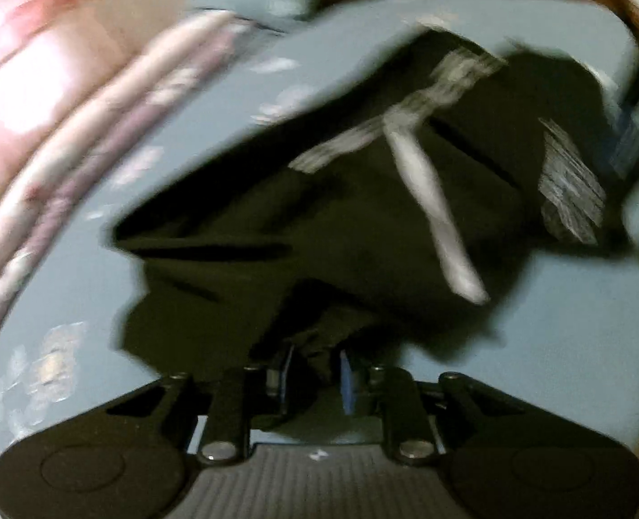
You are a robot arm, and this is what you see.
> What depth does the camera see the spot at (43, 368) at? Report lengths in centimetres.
36.6 cm
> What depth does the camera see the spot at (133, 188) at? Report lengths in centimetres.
57.0 cm
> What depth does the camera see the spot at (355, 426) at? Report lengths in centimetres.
16.7 cm
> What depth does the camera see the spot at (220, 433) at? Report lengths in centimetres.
6.4 cm
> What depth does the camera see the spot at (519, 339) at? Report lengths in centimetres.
16.6 cm
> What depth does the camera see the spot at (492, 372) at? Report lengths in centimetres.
16.2 cm
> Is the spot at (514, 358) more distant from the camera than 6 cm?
Yes
